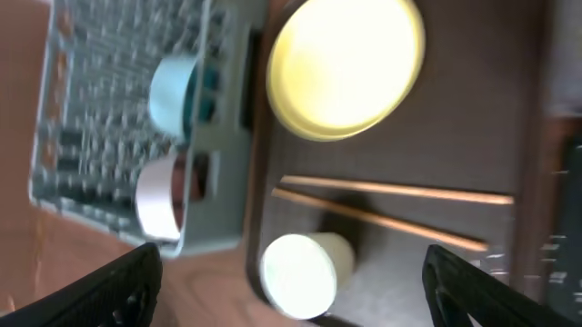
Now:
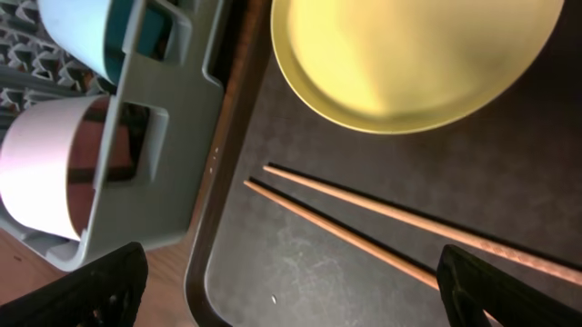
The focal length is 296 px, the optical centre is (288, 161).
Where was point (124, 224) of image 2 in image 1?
[202, 225]
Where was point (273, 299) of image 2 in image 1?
hidden
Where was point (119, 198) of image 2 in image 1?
[198, 207]
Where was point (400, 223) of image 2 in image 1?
[373, 192]
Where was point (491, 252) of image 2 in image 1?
[431, 195]
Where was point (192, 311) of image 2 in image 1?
[253, 289]
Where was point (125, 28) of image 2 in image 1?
[191, 110]
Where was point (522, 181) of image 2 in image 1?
[437, 145]
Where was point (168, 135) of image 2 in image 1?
[221, 167]
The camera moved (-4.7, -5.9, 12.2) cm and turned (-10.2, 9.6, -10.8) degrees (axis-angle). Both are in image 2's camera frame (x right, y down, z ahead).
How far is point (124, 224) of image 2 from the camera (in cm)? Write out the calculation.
Same point in image 1: (202, 225)
Lens distortion: small
With the camera's turn undone = (202, 225) rotated by (10.2, -9.6, 10.8) degrees = (141, 151)
Shift in y = 151 - 224 = -73 px
Pixels from centre = 151 - 161 = -10 px
Depth = (focal length * move down - pixels from centre * move ahead) / shift = (296 * (-5.9) - (-10) * 12.2) / (-73) = (-1746.4 - (-122)) / (-73) = -1624.4 / (-73) = 22.3 cm
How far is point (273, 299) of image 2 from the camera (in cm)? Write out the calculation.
Same point in image 1: hidden, so can't triangulate
Estimated depth ~ 25.6 cm
